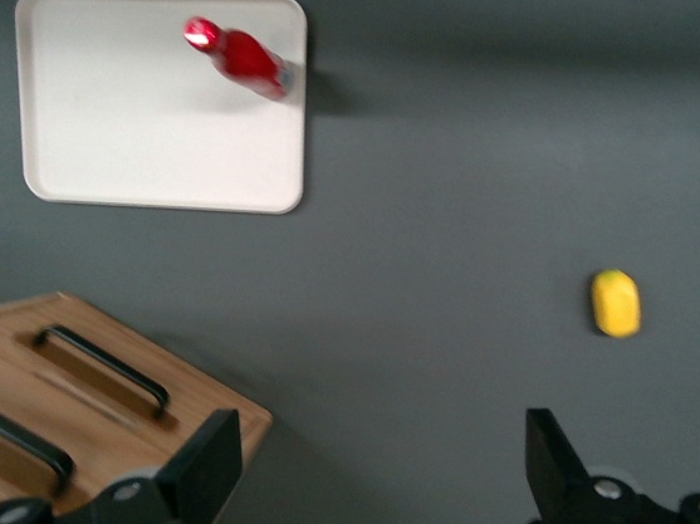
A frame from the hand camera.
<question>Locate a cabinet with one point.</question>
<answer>(113, 390)</answer>
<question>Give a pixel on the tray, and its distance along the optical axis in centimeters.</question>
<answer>(127, 125), 62.7 cm</answer>
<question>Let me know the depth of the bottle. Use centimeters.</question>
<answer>47.7</answer>
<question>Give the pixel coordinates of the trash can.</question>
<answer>Trash can not visible</answer>
